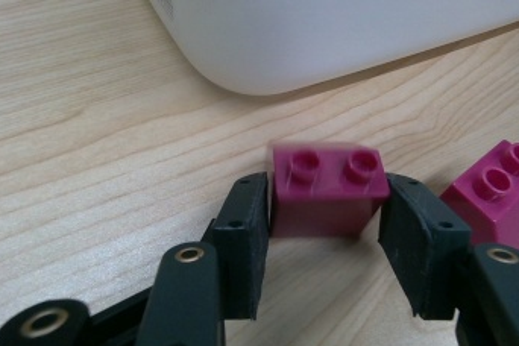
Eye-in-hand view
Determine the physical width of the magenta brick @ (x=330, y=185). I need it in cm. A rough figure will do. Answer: about 3 cm
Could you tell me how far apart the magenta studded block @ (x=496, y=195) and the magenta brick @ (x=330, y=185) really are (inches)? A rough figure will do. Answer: about 2 in
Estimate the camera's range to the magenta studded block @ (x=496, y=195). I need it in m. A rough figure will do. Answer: about 0.09 m
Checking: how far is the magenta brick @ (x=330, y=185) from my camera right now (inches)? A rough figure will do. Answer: about 3 in
